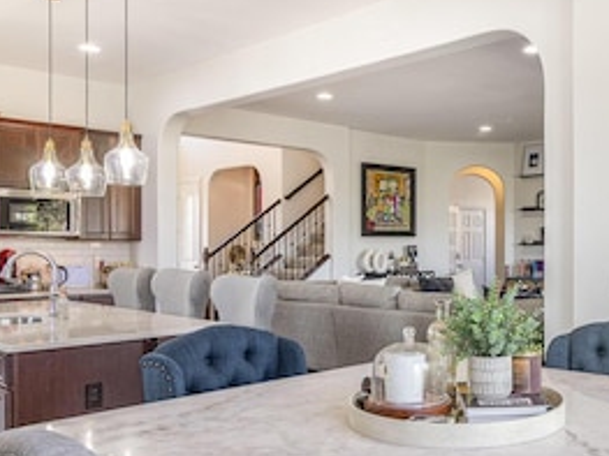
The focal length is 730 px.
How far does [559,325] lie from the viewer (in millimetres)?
3682

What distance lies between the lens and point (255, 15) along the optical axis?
542cm

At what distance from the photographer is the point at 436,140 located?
34.8 ft

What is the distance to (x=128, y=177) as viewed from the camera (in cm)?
453

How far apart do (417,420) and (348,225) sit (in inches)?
324

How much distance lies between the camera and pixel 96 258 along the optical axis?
7.88 metres

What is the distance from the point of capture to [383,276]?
9789 mm

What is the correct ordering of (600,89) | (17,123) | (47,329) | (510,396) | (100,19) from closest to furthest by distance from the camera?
(510,396), (600,89), (47,329), (100,19), (17,123)

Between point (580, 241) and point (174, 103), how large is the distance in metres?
4.73

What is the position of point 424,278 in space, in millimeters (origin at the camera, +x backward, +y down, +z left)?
(-9490, 668, -1590)

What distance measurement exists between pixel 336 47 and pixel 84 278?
3.78 meters

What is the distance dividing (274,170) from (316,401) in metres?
10.3

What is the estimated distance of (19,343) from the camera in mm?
3580

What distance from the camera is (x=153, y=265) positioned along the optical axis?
7548 mm

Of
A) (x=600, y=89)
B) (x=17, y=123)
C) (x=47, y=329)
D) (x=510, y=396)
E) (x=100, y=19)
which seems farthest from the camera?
(x=17, y=123)

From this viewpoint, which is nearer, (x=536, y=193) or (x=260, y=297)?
(x=260, y=297)

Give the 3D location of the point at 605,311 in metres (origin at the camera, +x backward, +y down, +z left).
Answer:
(-3.30, 0.40, -1.44)

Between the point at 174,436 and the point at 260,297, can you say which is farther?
the point at 260,297

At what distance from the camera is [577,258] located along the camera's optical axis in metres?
3.42

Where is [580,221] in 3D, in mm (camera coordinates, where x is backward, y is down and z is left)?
(-3411, -40, -1347)

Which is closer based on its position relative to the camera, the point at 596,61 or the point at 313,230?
the point at 596,61

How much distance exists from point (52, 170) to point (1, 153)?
97.3 inches

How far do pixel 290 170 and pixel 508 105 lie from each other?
14.9 ft
